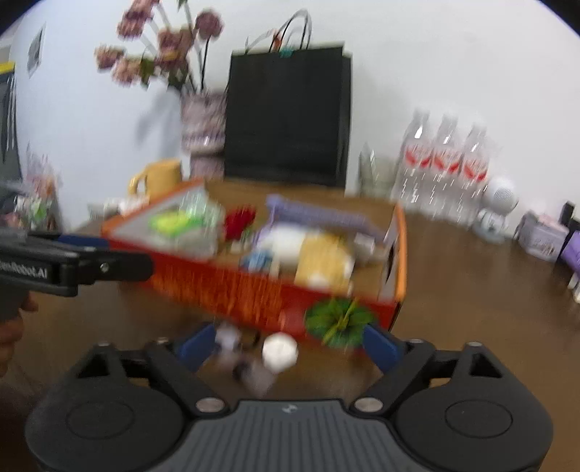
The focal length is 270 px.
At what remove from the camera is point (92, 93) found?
73.6 centimetres

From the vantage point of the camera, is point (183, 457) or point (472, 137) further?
point (472, 137)

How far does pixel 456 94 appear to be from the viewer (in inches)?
15.81

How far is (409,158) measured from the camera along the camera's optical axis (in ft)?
1.540

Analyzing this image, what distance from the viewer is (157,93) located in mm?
652

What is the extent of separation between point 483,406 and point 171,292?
276 mm

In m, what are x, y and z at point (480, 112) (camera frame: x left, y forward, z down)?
(-0.398, 0.396, -0.314)

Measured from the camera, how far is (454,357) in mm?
77

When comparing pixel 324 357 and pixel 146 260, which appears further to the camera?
pixel 324 357

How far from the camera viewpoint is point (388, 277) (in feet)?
0.878

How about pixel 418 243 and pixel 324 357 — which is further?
pixel 418 243

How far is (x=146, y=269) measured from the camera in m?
0.156

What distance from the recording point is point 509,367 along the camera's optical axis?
0.639 ft

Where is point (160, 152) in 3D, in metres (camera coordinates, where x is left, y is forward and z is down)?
(0.427, 0.755, -0.356)

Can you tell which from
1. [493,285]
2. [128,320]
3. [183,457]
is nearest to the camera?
[183,457]

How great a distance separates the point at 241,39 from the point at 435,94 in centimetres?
47.8

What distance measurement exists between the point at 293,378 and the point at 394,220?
0.787 feet

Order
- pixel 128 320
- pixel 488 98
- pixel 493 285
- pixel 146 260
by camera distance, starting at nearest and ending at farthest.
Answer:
pixel 146 260 → pixel 128 320 → pixel 493 285 → pixel 488 98

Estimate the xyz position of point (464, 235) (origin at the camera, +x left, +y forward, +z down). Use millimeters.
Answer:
(-346, 456, -52)

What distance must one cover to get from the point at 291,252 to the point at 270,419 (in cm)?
25.2

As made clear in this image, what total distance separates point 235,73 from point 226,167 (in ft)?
0.705

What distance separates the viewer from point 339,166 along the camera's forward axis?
485 mm

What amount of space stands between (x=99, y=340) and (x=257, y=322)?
168mm
